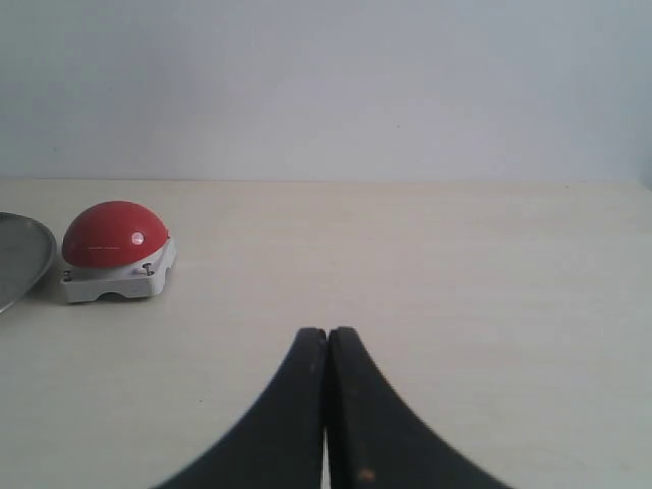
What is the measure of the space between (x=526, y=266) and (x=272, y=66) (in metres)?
0.390

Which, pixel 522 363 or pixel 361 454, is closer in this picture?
pixel 361 454

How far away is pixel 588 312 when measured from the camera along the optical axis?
472 millimetres

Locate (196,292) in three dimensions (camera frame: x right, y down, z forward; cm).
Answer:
(-12.4, 6.6, 48.5)

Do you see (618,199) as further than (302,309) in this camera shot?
Yes

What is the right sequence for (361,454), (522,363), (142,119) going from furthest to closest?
(142,119)
(522,363)
(361,454)

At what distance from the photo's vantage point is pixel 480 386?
387mm

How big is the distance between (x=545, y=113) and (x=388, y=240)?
30.5cm

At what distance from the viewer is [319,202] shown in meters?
0.663

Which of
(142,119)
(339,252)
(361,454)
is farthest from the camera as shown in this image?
(142,119)

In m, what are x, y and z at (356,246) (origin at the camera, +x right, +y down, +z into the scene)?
(0.036, 0.024, 0.565)

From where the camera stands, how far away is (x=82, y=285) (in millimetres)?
461

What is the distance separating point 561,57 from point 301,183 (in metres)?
0.377

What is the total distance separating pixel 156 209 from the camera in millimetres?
638

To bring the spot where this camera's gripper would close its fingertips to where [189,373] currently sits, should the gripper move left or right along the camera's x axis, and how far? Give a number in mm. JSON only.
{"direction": "left", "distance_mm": 104}

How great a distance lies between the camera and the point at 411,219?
0.624m

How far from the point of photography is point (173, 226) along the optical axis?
600 millimetres

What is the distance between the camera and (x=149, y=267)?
47.6 cm

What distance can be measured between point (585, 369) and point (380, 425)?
0.396 meters

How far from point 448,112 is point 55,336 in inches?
20.93

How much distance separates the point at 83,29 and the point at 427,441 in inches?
26.95

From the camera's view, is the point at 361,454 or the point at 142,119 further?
the point at 142,119

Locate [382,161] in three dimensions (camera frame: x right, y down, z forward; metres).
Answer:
(0.083, -0.090, 0.718)

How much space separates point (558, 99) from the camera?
0.679m

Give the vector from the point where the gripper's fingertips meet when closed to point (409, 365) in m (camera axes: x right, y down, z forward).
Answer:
(0.068, 0.081, 0.284)

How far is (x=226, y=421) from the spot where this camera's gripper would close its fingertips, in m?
0.266

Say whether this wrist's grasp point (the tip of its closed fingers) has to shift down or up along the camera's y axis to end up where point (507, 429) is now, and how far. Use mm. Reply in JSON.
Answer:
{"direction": "down", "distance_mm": 111}
